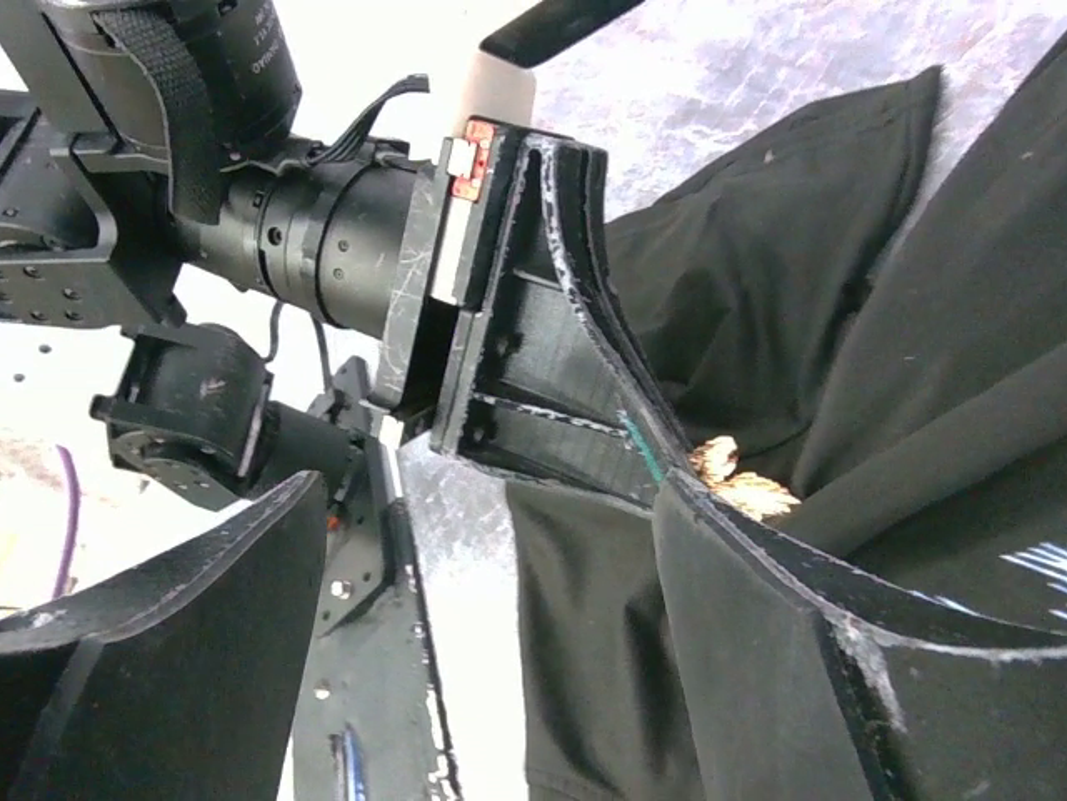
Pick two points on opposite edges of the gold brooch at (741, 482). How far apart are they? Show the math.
Real span ~ 2.9 cm
Opposite edges: (702, 445), (776, 515)
Span in pixels = sqrt((776 - 702)**2 + (515 - 445)**2) = 102 px
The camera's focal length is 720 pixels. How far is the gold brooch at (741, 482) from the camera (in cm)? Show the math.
Distance from the camera = focal length * real span / span in pixels = 720 * 2.9 / 102 = 20.5 cm
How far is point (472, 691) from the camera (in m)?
0.314
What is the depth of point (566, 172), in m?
0.197
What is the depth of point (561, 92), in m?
0.467
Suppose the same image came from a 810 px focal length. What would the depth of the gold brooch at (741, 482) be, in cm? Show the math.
Distance from the camera = focal length * real span / span in pixels = 810 * 2.9 / 102 = 23.0 cm
